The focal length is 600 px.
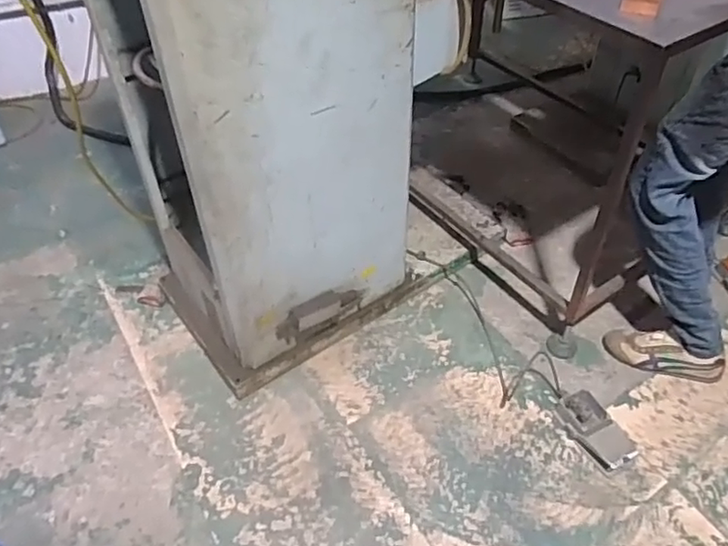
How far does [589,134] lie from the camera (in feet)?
6.88

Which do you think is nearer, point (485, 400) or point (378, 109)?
point (378, 109)

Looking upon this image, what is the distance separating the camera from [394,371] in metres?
1.47

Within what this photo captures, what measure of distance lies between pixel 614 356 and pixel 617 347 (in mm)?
22

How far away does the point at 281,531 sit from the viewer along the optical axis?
4.001 feet

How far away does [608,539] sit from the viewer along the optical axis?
1.17 metres

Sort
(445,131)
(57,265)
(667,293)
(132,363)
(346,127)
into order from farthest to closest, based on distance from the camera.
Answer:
(445,131) → (57,265) → (132,363) → (667,293) → (346,127)

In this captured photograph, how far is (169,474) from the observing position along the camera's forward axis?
1.32 m

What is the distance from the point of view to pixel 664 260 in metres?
1.29

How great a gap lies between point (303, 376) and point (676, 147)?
96.6 centimetres

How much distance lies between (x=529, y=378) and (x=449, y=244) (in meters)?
0.48

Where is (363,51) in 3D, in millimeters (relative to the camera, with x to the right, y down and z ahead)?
(1, -401, 1070)

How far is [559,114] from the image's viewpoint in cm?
224.5

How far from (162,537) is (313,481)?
12.01 inches

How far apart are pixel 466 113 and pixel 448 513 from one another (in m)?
1.55

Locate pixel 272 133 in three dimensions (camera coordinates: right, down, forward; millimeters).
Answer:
(-158, -243, 1048)

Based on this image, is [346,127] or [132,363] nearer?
[346,127]

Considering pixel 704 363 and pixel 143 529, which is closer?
pixel 143 529

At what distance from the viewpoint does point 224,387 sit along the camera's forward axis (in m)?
1.45

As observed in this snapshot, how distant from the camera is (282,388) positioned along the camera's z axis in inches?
56.83

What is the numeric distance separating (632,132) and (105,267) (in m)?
1.44

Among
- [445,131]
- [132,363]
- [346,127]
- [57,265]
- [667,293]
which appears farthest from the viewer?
[445,131]

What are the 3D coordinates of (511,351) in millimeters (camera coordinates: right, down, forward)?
(376, 195, 1504)
